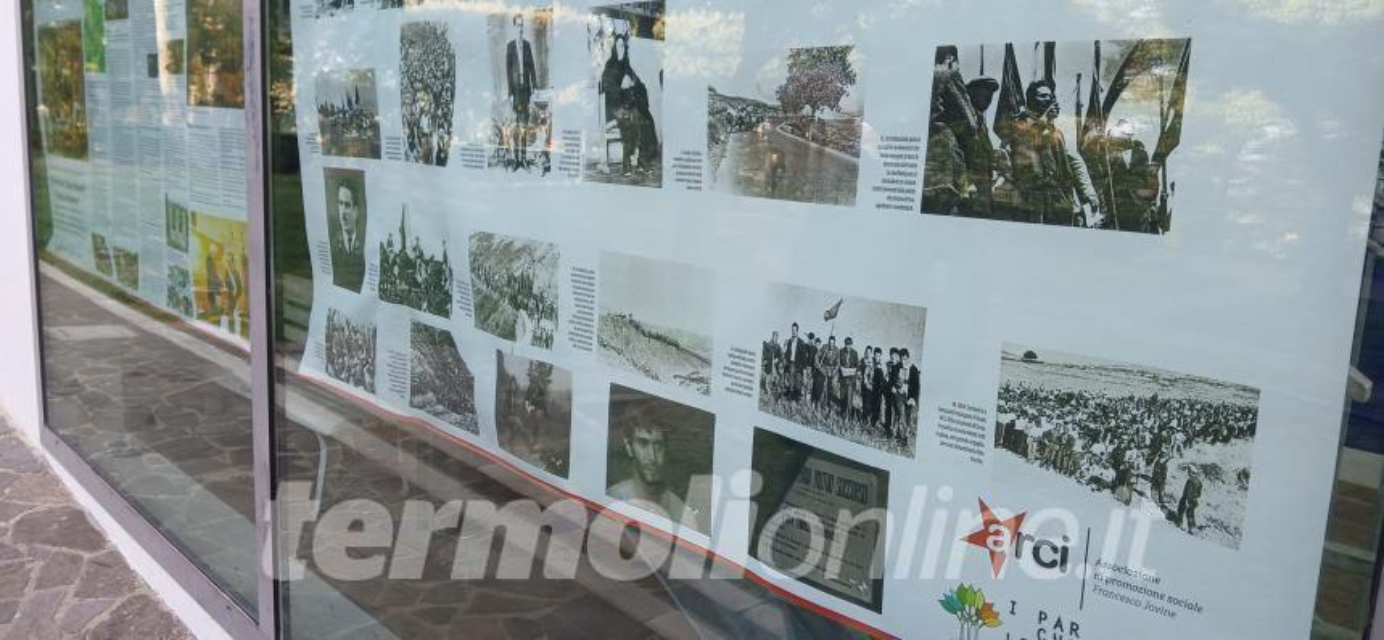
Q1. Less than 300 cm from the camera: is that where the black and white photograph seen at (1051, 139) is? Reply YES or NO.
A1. YES.

